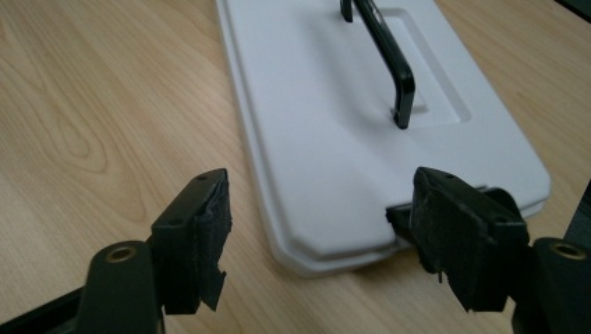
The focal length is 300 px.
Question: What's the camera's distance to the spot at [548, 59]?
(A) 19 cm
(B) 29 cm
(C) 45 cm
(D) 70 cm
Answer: (B) 29 cm

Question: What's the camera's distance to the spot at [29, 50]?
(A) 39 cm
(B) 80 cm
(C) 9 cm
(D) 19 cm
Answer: (D) 19 cm

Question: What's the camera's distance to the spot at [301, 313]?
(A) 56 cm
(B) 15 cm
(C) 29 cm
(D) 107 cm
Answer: (B) 15 cm

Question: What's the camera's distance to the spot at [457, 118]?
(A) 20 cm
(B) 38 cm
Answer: (A) 20 cm

